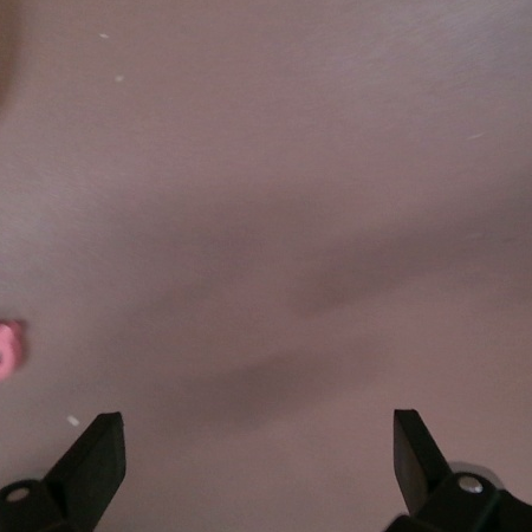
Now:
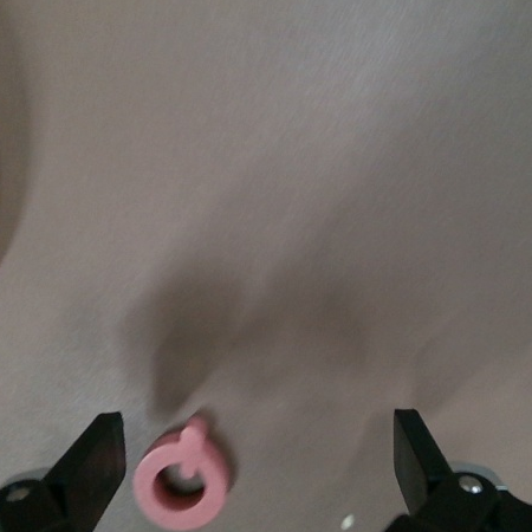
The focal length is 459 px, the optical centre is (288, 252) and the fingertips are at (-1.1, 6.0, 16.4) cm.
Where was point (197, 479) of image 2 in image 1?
out of view
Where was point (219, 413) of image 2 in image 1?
[31, 326]
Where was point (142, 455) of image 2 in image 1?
out of view
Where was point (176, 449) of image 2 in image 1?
out of view
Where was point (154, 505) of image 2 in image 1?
out of view
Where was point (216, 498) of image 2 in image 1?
[5, 370]
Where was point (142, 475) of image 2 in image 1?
out of view
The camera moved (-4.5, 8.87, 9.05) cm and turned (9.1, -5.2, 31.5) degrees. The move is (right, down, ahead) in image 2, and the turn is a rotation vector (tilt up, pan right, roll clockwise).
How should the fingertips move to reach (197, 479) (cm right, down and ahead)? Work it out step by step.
In image 1: out of view, so can't triangulate
Estimated depth ≈ 16.7 cm
Right of the camera = (x - centre x) × depth / focal length = (197 - 288) × 16.7 / 459 = -3.3 cm
Down from the camera = (y - centre y) × depth / focal length = (479 - 252) × 16.7 / 459 = 8.3 cm
From the fingertips = (right, down, depth) - fingertips = (-3.3, 8.3, 16.7) - (-1.1, 6.0, 16.4) = (-2.2, 2.3, 0.3) cm
Between the fingers? no
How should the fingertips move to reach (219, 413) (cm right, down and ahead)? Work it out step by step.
In image 1: (31, 326)
Lens distortion: small
Corrected for the turn = (31, 326) rotated by (-9.1, 5.2, -31.5) degrees = (164, 513)
Disparity in y = 513 - 413 = 100 px
Pixels from centre = 513 - 252 = 261 px
Depth = (focal length × move down - pixels from centre × move ahead) / disparity = (459 × 8.87 - 261 × 9.05) / 100 = (4071.33 - 2362.05) / 100 = 1709.28 / 100 = 17.1 cm
Right of the camera = (x - centre x) × depth / focal length = (219 - 288) × 17.1 / 459 = -2.6 cm
Down from the camera = (y - centre y) × depth / focal length = (413 - 252) × 17.1 / 459 = 6.0 cm
From the fingertips = (right, down, depth) - fingertips = (-2.6, 6.0, 17.1) - (-1.1, 6.0, 16.4) = (-1.5, 0.0, 0.7) cm
Between the fingers? maybe
